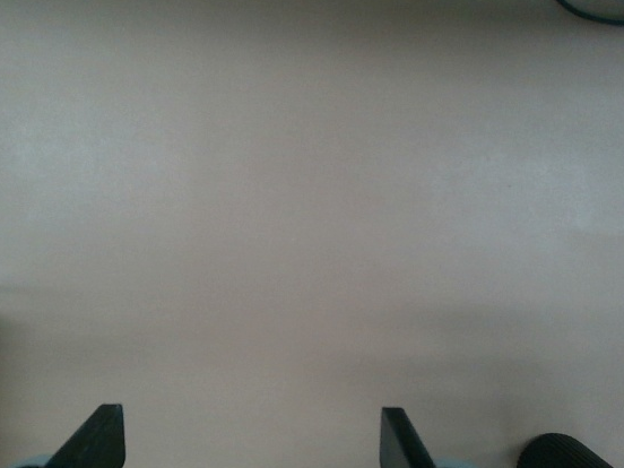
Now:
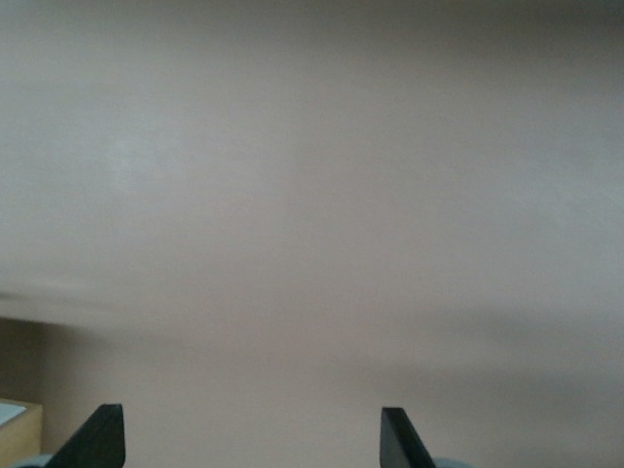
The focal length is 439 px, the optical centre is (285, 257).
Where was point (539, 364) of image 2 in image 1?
[426, 321]
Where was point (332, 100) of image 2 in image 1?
[230, 83]
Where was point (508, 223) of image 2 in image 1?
[393, 195]
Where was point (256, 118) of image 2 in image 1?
[158, 101]
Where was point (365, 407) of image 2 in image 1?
[275, 370]
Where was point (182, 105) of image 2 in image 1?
[85, 89]
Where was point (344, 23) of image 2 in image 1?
[237, 11]
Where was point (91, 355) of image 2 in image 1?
[3, 339]
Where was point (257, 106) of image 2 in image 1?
[158, 90]
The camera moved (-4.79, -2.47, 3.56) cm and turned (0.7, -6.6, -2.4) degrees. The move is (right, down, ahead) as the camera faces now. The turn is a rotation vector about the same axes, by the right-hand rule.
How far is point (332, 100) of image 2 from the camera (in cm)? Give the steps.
In image 1: (230, 83)
Lens distortion: small
Without the rotation = (230, 83) rotated by (-0.7, 6.6, 2.4) degrees = (288, 89)
Shift in x = 288 - 332 = -44 px
Pixels from centre = 288 - 285 = 3 px
Depth = (focal length · move right - pixels from centre · move ahead) / shift = (439 · (-4.79) - 3 · 3.56) / (-44) = (-2102.81 - 10.68) / (-44) = -2113.49 / (-44) = 48.0 cm
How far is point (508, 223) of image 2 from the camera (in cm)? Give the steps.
In image 1: (393, 195)
Lens distortion: small
Without the rotation = (393, 195) rotated by (-0.7, 6.6, 2.4) degrees = (451, 204)
Shift in x = 451 - 508 = -57 px
Pixels from centre = 451 - 285 = 166 px
Depth = (focal length · move right - pixels from centre · move ahead) / shift = (439 · (-4.79) - 166 · 3.56) / (-57) = (-2102.81 - 590.96) / (-57) = -2693.77 / (-57) = 47.3 cm
